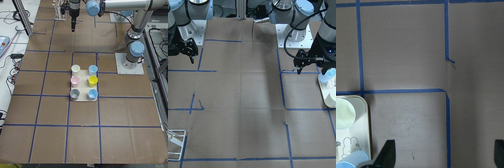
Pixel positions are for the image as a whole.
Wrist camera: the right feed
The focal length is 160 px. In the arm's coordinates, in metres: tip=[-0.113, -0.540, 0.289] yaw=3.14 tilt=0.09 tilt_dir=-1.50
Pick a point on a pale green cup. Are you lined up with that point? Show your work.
Pale green cup: at (340, 114)
Spot straight below the gripper: (440, 103)
Error right in the picture ≈ -0.268 m
Error up in the picture ≈ -0.021 m
Picture right, in the arm's axes = (cos(yaw), sin(yaw)) = (cos(3.14), sin(3.14)) = (-1.000, 0.002)
Picture up, in the arm's axes = (-sin(yaw), cos(yaw)) = (-0.002, -1.000)
Move = error right × picture right + error up × picture up = -0.268 × (-1.000, 0.002) + (-0.021) × (-0.002, -1.000) = (0.268, 0.020) m
New position = tip + move = (-0.113, -0.540) + (0.268, 0.020) = (0.155, -0.520) m
Distance to move = √(0.268² + 0.020²) = 0.269 m
Lined up (within 0.02 m)? 0.269 ≥ 0.02, so no
